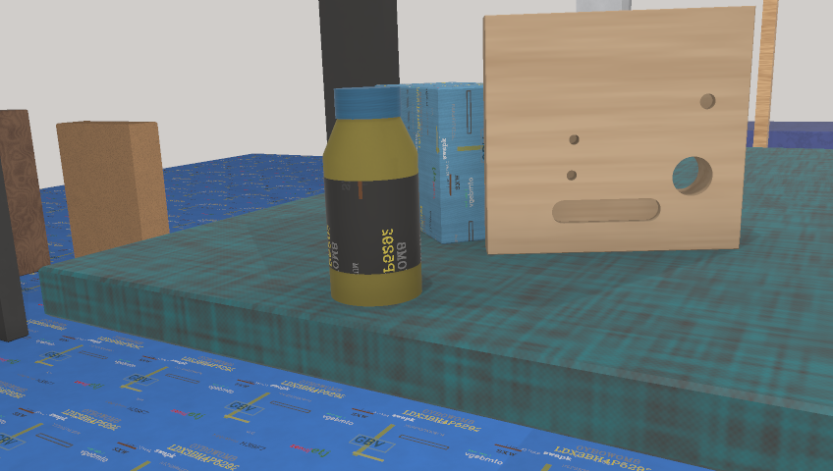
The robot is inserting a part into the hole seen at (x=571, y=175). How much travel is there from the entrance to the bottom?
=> 0.8 cm
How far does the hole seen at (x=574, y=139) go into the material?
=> 0.9 cm
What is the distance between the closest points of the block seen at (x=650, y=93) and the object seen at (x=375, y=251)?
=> 6.5 cm
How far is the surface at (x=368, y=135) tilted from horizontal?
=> 65°
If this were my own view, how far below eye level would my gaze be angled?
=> 13°
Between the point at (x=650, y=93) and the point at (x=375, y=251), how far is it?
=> 17.7 cm
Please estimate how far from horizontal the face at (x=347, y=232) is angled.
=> 90°
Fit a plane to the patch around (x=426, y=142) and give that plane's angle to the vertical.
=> 0°
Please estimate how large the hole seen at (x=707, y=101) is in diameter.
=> 0.8 cm
